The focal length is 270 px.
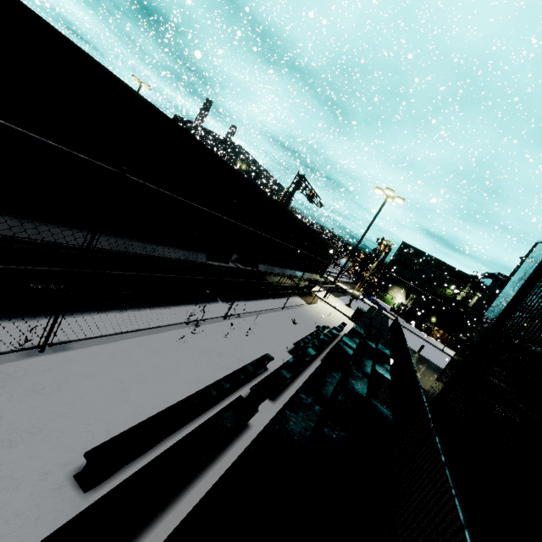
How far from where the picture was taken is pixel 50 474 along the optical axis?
2.98 metres

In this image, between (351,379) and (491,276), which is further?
(491,276)

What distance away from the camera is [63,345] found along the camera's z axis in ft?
15.1

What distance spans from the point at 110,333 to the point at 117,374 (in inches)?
41.6

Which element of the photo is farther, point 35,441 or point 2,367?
point 2,367

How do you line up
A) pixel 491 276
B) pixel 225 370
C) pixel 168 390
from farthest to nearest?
pixel 491 276 > pixel 225 370 > pixel 168 390

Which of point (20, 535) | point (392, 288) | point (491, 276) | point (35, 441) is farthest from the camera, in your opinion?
point (392, 288)

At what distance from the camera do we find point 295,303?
16.0 m

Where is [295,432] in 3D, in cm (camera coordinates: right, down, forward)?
(16, 109, 183)

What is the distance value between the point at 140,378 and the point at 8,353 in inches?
73.3

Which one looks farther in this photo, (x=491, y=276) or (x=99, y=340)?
(x=491, y=276)

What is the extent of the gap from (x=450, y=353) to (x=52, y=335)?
4587 centimetres

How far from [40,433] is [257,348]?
222 inches

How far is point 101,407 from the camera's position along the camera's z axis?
397cm

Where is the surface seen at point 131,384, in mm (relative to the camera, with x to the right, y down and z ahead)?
(-2378, 1944, 4625)

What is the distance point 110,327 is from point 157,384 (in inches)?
62.9

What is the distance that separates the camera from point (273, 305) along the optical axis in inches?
519

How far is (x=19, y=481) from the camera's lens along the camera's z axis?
9.18ft

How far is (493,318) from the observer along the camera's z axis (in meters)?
6.83

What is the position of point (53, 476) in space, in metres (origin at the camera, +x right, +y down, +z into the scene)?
(-2.39, 2.26, 2.98)

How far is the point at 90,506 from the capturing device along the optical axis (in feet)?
8.63

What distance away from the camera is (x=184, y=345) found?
21.3 feet

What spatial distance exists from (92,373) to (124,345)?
0.99 m
